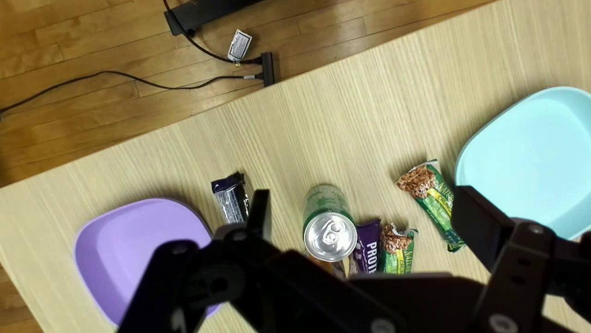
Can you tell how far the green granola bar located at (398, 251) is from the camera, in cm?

42.9

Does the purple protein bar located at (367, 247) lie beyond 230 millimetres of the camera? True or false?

True

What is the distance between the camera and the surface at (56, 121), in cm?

117.3

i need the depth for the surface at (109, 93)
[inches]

45.1

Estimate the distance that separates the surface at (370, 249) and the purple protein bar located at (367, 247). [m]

0.004

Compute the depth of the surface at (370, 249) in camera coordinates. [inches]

16.9

